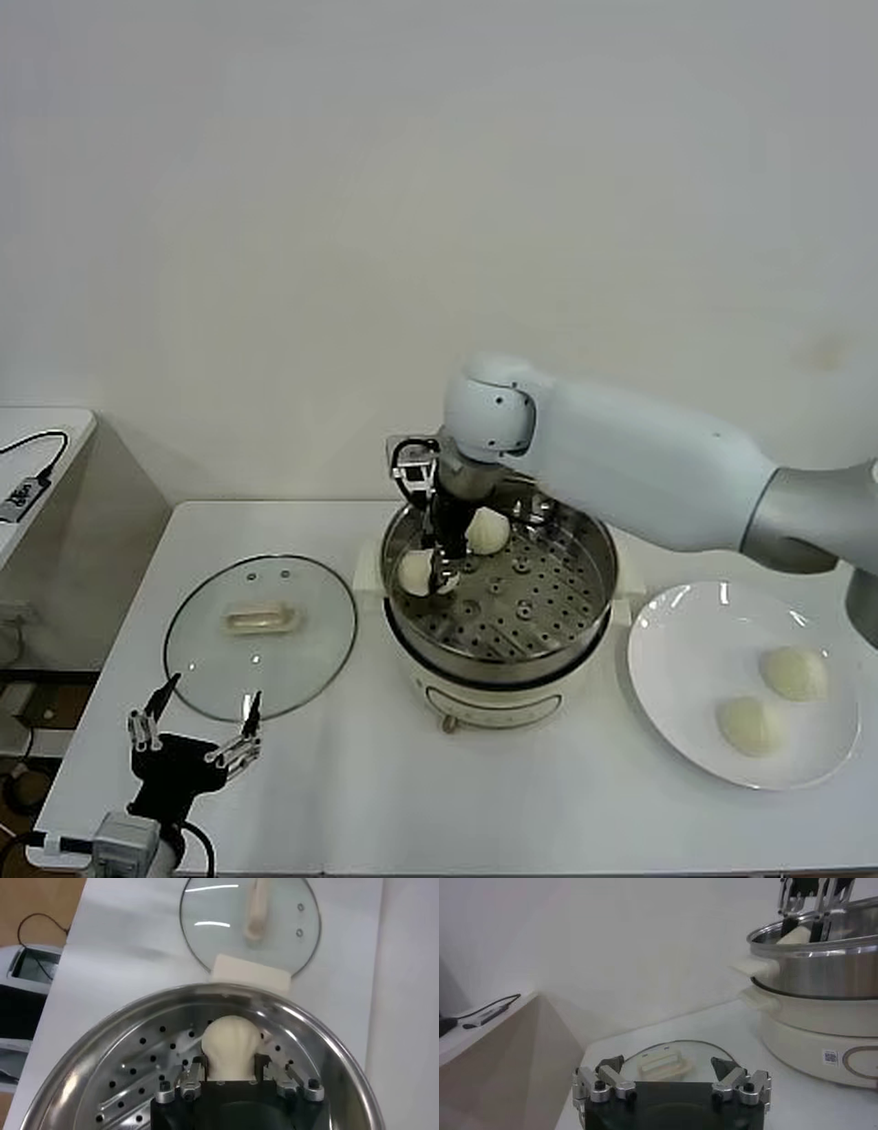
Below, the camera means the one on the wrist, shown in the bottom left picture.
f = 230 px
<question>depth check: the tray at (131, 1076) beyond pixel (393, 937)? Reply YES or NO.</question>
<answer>NO</answer>
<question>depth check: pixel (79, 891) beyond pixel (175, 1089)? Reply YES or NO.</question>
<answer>YES</answer>
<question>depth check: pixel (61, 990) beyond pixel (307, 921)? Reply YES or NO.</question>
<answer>NO</answer>
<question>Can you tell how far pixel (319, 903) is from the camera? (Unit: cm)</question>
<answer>46.7</answer>
